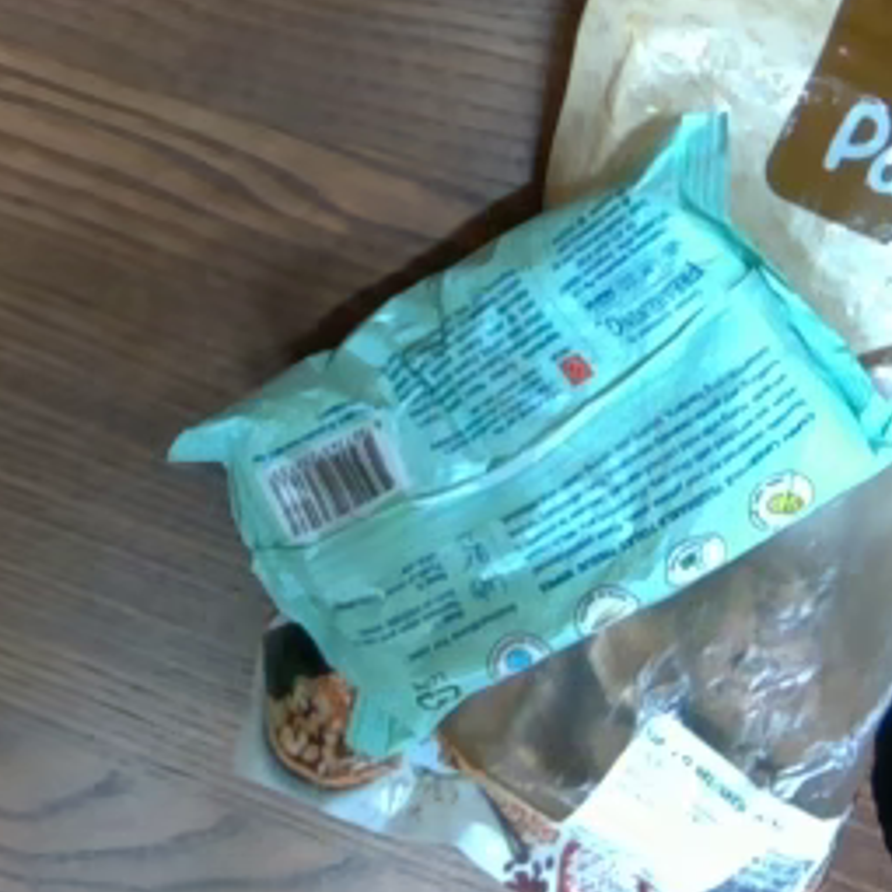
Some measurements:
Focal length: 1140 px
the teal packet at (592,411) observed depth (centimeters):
21.4
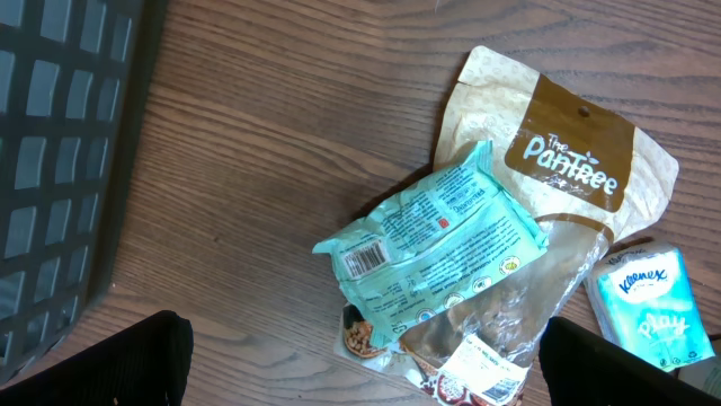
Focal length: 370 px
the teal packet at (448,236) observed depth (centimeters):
21.4
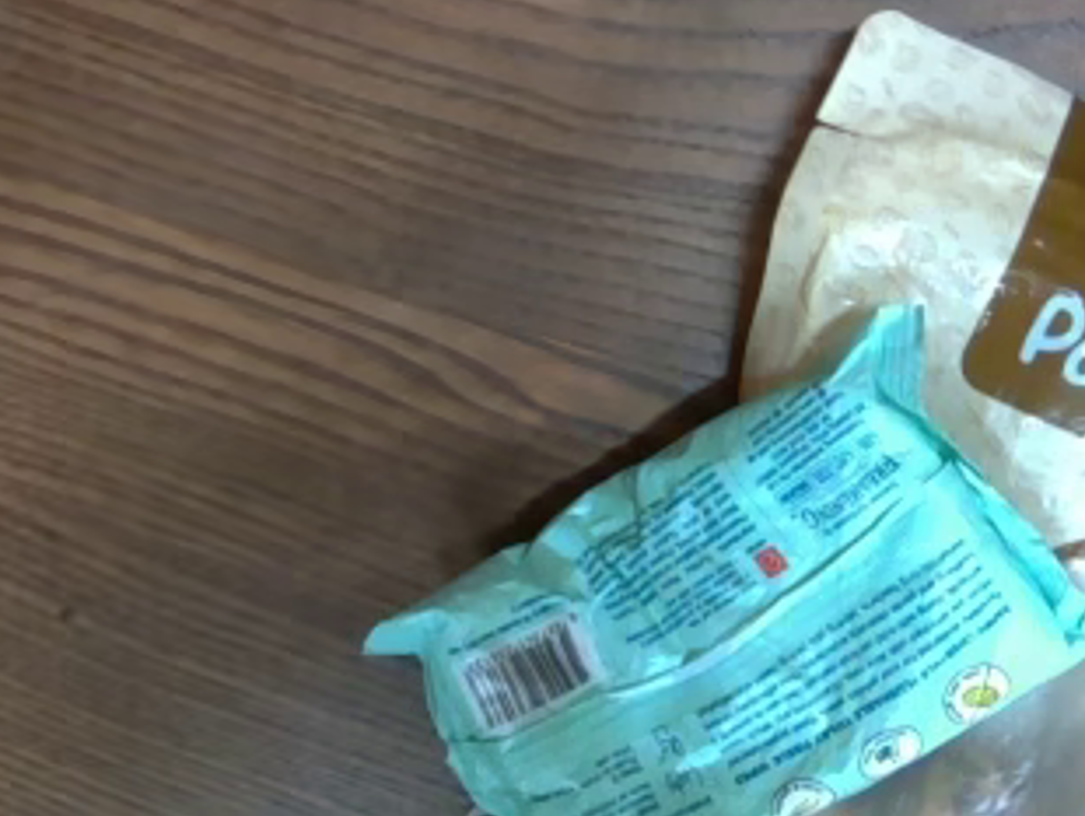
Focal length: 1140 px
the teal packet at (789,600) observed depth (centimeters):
21.4
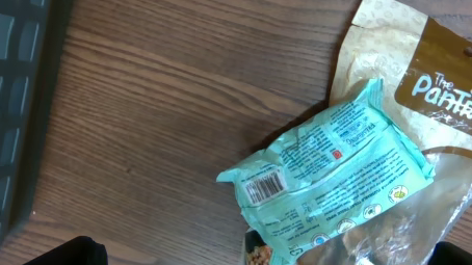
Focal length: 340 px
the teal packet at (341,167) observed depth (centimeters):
21.5
